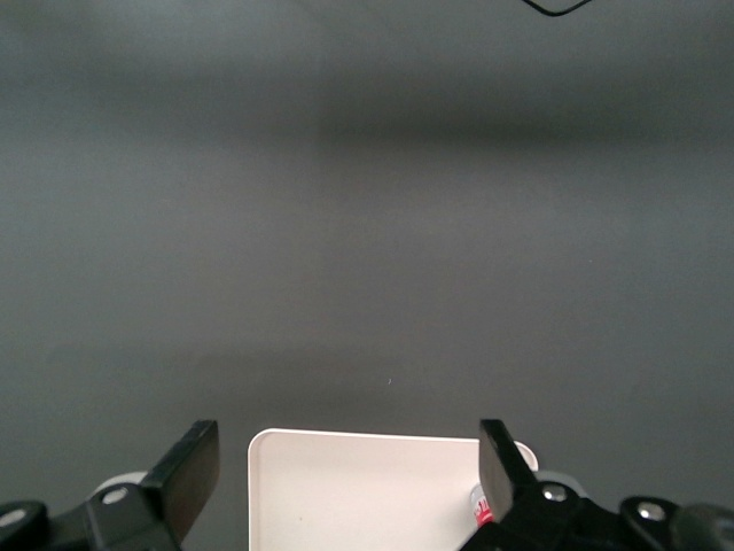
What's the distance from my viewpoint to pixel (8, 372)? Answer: It's 59.8 cm away.
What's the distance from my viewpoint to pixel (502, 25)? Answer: It's 52.9 cm away.
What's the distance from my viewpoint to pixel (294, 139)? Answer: It's 55.3 cm away.
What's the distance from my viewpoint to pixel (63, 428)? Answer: It's 59.9 cm away.
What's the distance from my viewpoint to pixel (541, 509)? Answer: It's 8.9 cm away.
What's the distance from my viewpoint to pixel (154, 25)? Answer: It's 55.4 cm away.
